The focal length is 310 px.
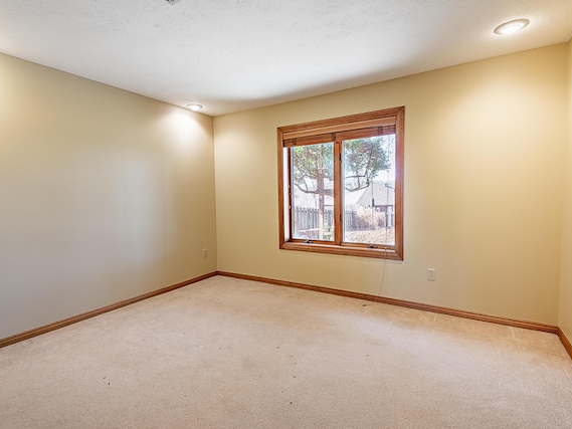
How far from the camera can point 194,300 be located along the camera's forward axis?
3564 millimetres

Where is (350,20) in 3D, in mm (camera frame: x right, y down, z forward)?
(453, -1368, 2166)

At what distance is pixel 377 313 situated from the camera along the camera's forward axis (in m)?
3.13

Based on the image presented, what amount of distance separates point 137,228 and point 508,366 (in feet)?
12.1

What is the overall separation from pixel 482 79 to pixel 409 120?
679 mm

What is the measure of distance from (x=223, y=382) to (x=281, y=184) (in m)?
2.62

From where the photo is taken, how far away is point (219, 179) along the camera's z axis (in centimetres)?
460

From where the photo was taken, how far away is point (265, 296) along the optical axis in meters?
3.70

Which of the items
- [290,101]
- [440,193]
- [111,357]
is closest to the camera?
[111,357]

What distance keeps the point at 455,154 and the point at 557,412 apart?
2.12 metres

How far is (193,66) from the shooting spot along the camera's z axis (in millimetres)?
2847

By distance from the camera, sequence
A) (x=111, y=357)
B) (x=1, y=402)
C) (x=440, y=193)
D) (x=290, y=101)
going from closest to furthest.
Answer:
(x=1, y=402), (x=111, y=357), (x=440, y=193), (x=290, y=101)

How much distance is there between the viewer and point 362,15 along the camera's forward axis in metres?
2.11

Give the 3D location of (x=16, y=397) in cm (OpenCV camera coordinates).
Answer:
(-164, 111, 184)

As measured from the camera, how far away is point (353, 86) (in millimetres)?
3485

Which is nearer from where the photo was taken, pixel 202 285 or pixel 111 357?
pixel 111 357

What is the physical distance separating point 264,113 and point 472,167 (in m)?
2.58

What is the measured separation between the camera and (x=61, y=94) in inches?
113

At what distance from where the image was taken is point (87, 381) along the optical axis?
199cm

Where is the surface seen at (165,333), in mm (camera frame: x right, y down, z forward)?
(-1079, 1060, 2716)

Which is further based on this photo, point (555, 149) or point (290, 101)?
point (290, 101)

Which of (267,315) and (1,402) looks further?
(267,315)

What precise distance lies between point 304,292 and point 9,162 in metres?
3.21
